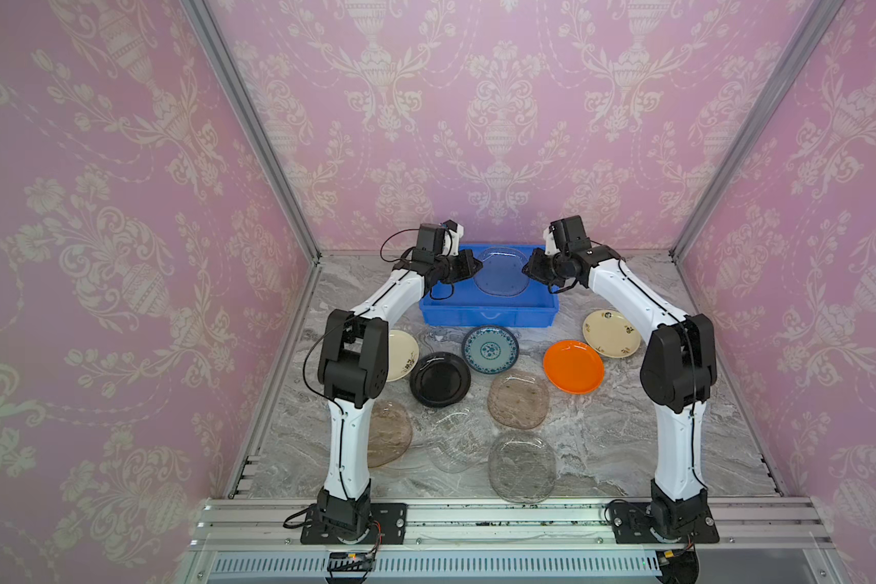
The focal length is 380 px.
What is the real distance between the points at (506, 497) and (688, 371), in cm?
45.6
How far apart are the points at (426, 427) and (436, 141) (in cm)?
70.5
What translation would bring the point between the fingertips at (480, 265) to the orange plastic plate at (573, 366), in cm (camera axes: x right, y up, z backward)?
23.4, -25.8, 3.0
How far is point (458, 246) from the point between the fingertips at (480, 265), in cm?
10.5
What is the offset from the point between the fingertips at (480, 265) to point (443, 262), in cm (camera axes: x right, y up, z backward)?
-8.7, 0.0, 12.6
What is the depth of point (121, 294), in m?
0.606
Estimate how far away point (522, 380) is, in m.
0.946
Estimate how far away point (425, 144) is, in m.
0.983
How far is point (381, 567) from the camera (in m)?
0.717
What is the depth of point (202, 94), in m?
0.783
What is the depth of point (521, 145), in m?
0.982
